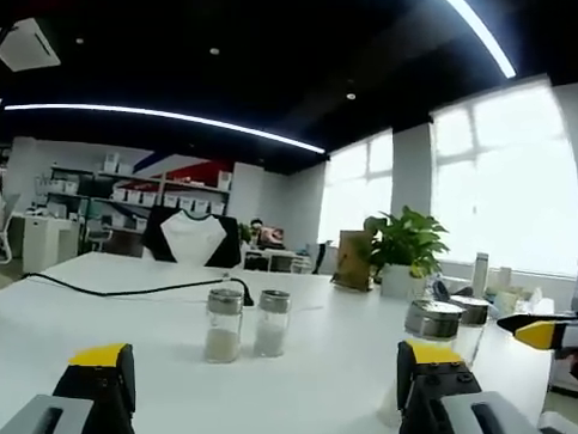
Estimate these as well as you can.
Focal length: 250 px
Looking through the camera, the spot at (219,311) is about 0.9 feet away.
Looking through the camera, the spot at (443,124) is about 8.1 feet away.
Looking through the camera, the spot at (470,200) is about 6.9 feet away.
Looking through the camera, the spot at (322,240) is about 14.4 feet away.
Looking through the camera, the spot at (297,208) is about 17.5 feet away.
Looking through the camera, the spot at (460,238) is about 7.1 feet away.
